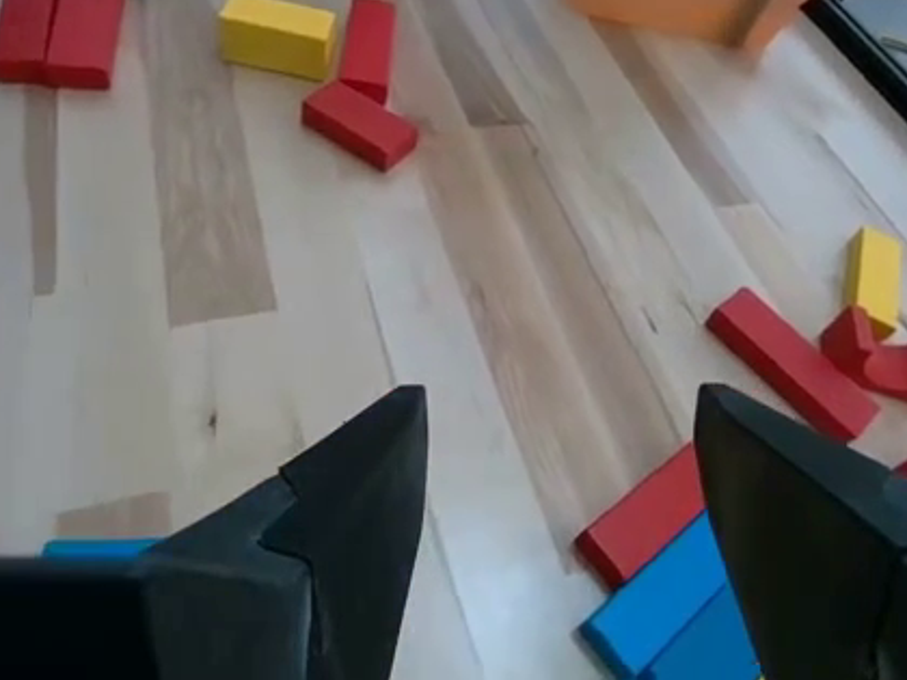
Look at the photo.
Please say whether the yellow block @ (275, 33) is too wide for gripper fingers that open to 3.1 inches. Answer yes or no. No.
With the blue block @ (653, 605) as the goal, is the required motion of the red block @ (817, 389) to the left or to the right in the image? left
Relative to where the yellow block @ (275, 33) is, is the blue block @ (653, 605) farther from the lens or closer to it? closer
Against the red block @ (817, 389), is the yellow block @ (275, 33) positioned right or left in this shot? left
